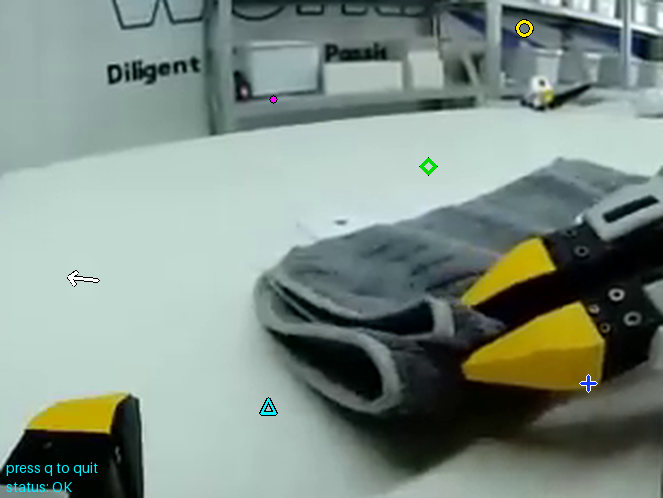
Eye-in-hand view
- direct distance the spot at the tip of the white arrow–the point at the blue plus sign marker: 34.4 cm
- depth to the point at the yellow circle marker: 309.7 cm
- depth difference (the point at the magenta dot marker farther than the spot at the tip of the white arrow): 177.4 cm
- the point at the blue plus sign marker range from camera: 12.9 cm
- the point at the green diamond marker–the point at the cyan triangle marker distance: 43.6 cm
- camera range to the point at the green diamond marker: 56.1 cm
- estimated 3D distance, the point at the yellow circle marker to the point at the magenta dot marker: 232.2 cm
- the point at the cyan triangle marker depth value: 19.0 cm
